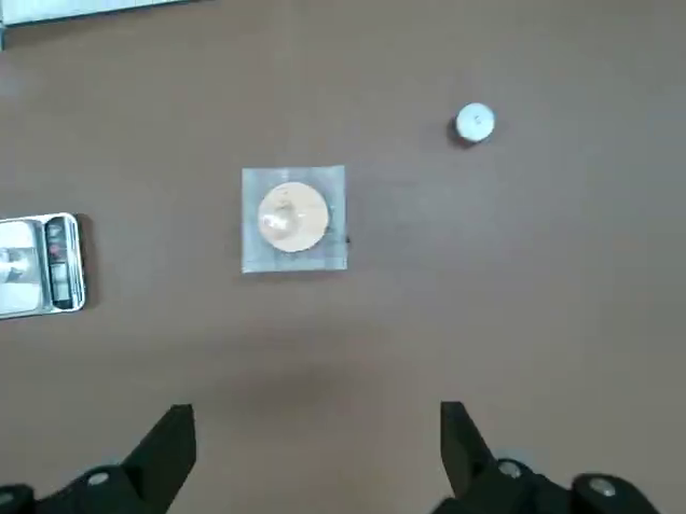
distance from camera to the spot at pixel x=155, y=313 = 25.4 inches
the spot at pixel x=628, y=379 camera distance = 24.0 inches
direct distance the spot at pixel x=460, y=220–the spot at pixel x=628, y=408 = 14.7 inches
depth to the spot at pixel x=628, y=408 = 24.0 inches
3D dist the spot at pixel x=155, y=313 to the spot at pixel x=649, y=476 = 30.7 inches
viewer distance to the spot at pixel x=532, y=78 = 24.3 inches
